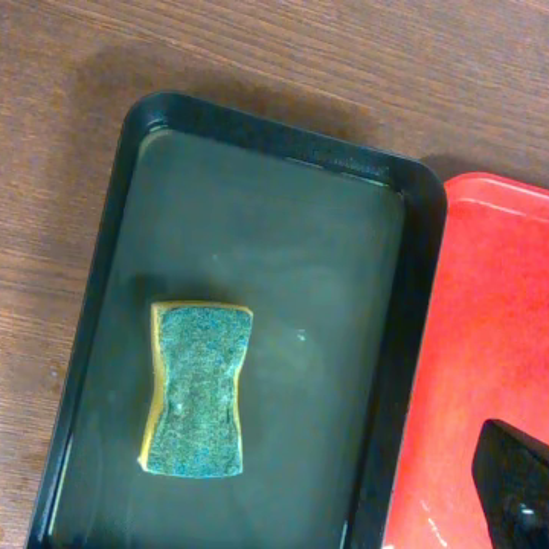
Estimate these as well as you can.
Input: Do I correct left or right to get aligned with the sponge seen at column 200, row 330?
Output: Horizontally, the sponge seen at column 200, row 330 is offset from the gripper to the left.
Input: Teleop check — nudging the hand 5 inches forward, would it still be short of the sponge seen at column 200, row 330?
Output: Yes.
